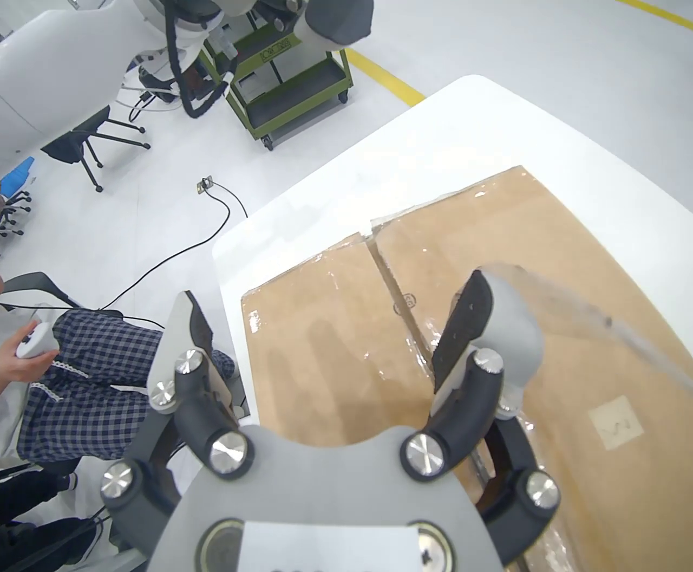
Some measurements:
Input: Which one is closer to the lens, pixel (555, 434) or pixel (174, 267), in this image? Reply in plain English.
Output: It looks like pixel (555, 434) is nearer.
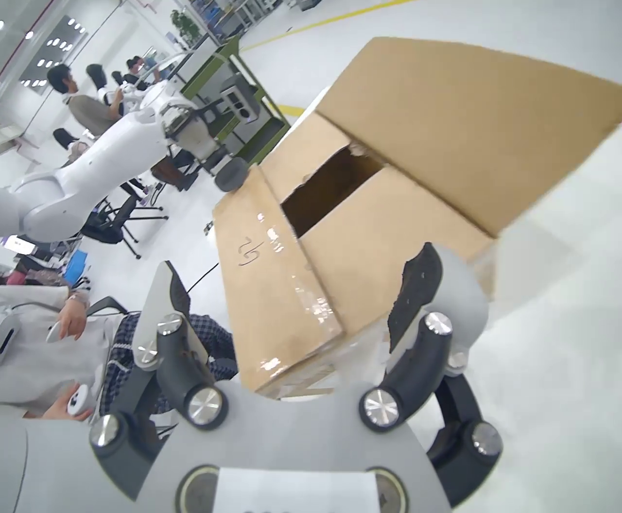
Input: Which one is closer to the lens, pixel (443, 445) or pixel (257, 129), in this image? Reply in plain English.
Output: It looks like pixel (443, 445) is nearer.
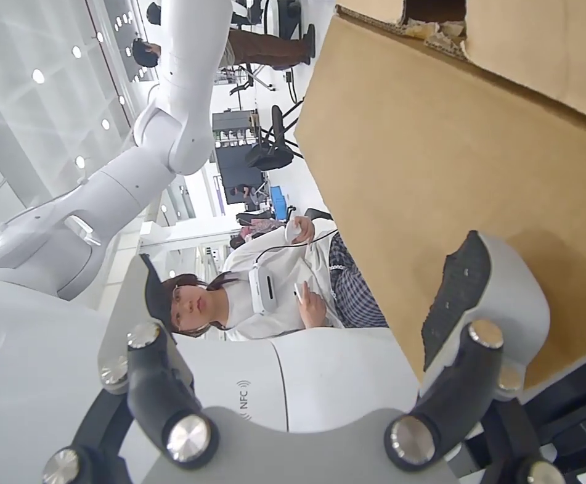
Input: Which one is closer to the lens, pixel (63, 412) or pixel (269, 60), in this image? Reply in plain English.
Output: It looks like pixel (63, 412) is nearer.
